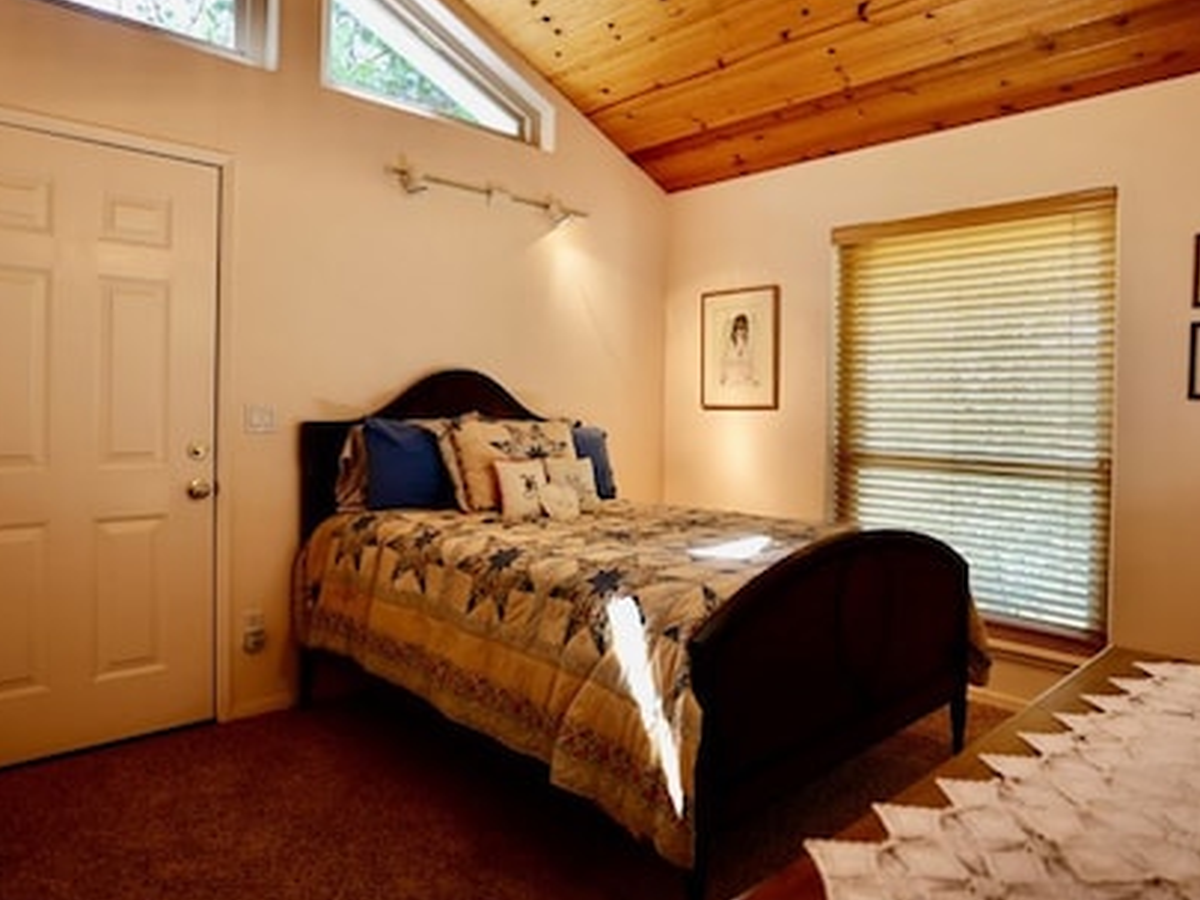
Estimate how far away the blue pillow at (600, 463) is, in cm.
401.6
